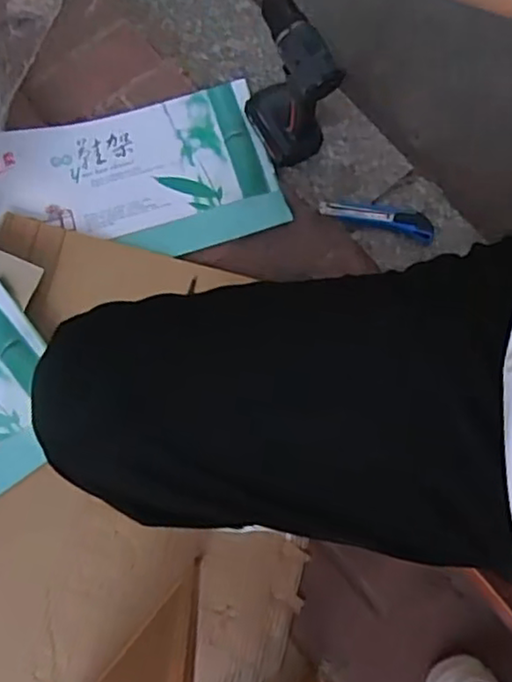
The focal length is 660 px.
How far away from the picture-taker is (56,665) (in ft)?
2.859

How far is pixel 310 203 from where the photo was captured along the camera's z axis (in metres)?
0.982

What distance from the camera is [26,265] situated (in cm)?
88.1

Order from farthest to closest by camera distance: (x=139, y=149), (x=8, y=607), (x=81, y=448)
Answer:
(x=139, y=149), (x=8, y=607), (x=81, y=448)

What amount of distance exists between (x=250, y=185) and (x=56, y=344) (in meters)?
0.575

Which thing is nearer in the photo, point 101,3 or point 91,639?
point 91,639

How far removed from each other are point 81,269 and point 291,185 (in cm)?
33.6

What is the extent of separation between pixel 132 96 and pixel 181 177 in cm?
16.1

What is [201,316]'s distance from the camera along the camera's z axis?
0.482 m

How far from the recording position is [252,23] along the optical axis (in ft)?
3.302

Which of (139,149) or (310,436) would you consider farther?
(139,149)

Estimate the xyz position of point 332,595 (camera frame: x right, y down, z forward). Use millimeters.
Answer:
(97, 326, 903)

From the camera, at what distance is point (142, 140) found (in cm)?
97.3

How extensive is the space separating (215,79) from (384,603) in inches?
30.78

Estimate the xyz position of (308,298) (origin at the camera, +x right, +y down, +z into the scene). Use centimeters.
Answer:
(3.9, -3.3, 49.8)

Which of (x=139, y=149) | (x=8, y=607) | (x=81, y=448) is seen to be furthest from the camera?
(x=139, y=149)

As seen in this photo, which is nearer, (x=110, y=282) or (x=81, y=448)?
(x=81, y=448)

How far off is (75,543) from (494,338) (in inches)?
24.97

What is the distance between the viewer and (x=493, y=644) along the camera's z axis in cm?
89.3

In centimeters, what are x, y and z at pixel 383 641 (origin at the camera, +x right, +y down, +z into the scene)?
(16.0, 38.0, 90.0)

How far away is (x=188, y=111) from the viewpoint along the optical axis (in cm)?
98.0

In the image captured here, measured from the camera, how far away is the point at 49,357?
461 mm

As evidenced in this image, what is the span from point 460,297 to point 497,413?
91mm
